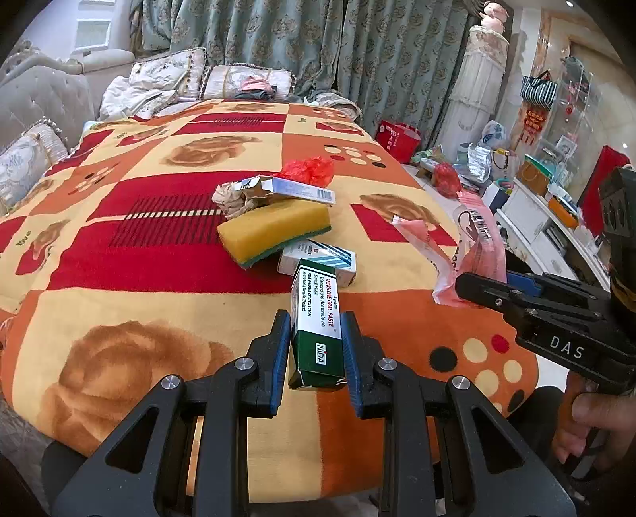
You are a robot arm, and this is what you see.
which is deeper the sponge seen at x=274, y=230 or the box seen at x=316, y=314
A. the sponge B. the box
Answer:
A
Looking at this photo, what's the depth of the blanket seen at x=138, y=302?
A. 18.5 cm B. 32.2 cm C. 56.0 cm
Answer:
A
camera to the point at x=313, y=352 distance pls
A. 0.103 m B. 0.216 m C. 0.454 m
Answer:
A
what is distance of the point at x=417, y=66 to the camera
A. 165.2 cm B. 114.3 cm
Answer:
A
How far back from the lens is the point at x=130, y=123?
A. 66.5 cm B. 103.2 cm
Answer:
A
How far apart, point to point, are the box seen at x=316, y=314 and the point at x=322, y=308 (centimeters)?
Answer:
0.6 cm
